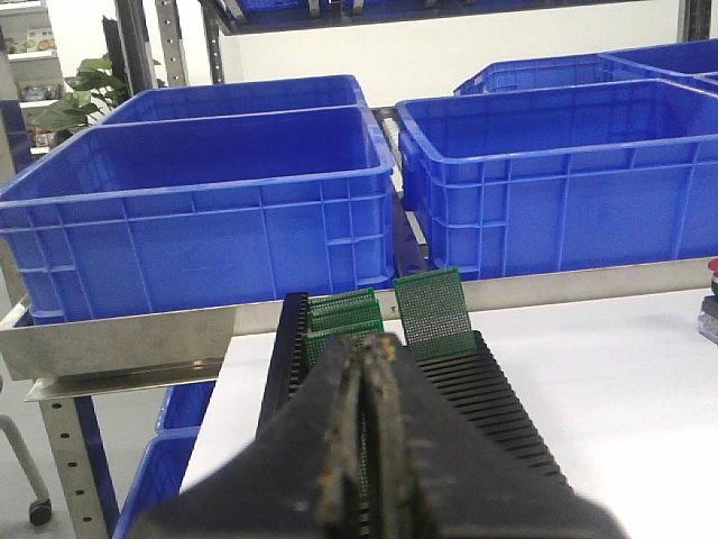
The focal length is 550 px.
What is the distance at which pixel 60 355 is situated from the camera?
62.6 cm

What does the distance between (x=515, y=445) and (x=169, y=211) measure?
0.400 m

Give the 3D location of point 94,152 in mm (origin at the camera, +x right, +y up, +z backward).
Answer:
(-392, 136, -820)

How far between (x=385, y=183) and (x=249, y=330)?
9.06 inches

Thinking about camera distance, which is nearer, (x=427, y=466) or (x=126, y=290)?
(x=427, y=466)

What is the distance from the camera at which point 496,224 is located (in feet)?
1.998

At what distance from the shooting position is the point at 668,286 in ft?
2.121

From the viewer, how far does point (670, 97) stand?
0.835m

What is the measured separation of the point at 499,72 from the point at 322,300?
1.566 meters

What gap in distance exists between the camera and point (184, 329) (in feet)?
2.053

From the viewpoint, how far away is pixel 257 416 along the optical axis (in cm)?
47.5

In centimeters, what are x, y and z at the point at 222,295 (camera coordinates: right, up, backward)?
(-15.6, -5.8, -62.5)

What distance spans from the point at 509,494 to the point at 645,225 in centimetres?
64.6

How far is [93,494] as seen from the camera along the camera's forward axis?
0.833 m

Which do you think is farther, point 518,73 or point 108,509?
point 518,73

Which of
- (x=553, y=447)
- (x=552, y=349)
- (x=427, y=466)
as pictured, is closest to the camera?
(x=427, y=466)

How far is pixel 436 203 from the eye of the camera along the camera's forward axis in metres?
0.620

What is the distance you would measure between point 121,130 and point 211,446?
56.7 centimetres

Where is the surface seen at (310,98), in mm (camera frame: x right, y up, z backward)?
(-102, 299, -1127)

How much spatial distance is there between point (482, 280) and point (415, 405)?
56.8 centimetres

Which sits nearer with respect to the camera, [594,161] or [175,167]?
[594,161]

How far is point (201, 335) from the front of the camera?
24.81 inches

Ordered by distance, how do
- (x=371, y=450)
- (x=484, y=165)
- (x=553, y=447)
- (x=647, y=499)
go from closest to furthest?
(x=371, y=450)
(x=647, y=499)
(x=553, y=447)
(x=484, y=165)
